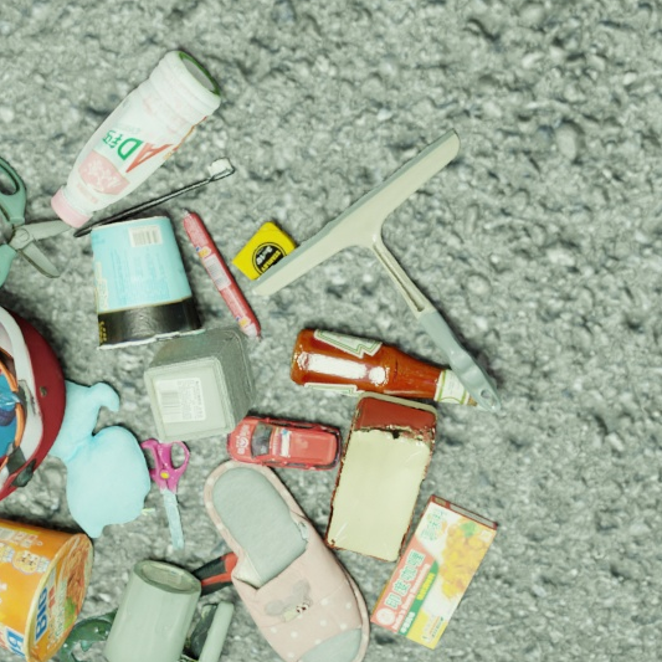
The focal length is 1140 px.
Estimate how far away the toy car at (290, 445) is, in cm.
118.2
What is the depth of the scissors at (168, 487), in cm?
124.6
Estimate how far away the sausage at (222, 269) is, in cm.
115.8
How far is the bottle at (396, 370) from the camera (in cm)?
114.8
